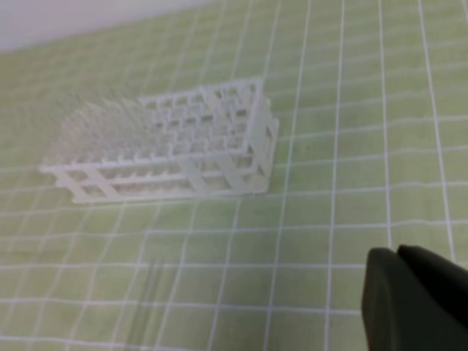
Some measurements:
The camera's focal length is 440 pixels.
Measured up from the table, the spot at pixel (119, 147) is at 63 mm.
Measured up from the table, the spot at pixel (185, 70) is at 0 mm.
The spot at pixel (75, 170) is 56 mm above the table.
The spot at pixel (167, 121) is 62 mm above the table.
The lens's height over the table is 338 mm.
